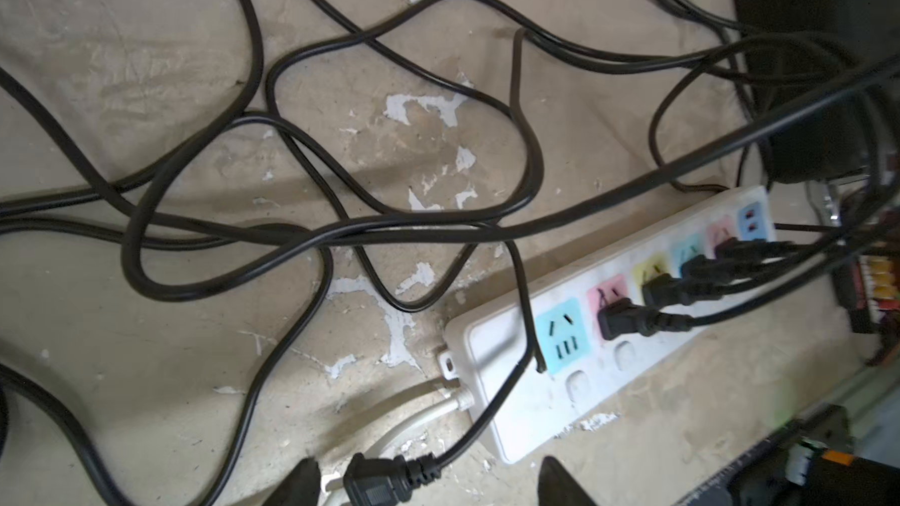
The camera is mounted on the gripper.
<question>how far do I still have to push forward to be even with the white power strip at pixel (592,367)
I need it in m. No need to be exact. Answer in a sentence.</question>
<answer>Along where the gripper points, the separation between its tips and the white power strip at pixel (592,367) is 0.10m.</answer>
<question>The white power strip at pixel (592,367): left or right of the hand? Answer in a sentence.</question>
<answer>To grasp the white power strip at pixel (592,367), the jaws have to slide right.</answer>
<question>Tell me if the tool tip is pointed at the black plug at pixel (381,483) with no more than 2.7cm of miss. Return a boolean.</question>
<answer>false</answer>
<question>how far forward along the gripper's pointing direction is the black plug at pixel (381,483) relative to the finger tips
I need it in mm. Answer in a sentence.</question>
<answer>Counting only the direction the gripper points, the black plug at pixel (381,483) is ahead of the jaw tips by 33mm.</answer>
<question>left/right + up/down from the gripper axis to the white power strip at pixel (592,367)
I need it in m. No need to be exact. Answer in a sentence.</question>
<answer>To line the gripper up with the white power strip at pixel (592,367) in its own frame, it should move 0.10m right and 0.05m down.</answer>
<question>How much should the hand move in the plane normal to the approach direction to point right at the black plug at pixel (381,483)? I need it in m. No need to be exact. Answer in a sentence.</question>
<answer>The in-plane displacement from the gripper axis to the black plug at pixel (381,483) amounts to 0.02m left and 0.05m down.</answer>
